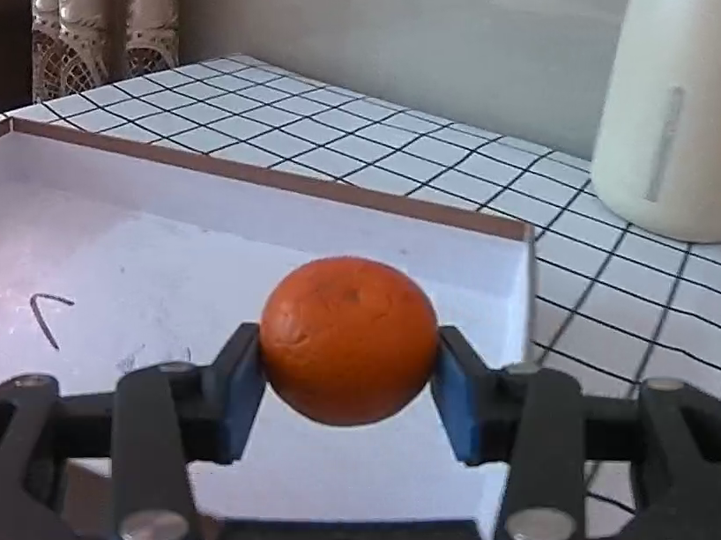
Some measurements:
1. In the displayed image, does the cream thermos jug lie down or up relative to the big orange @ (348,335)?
up
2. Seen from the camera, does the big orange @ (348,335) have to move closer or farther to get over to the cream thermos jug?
farther
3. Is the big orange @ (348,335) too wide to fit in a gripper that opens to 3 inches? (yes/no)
no
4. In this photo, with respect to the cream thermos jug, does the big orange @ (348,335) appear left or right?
left
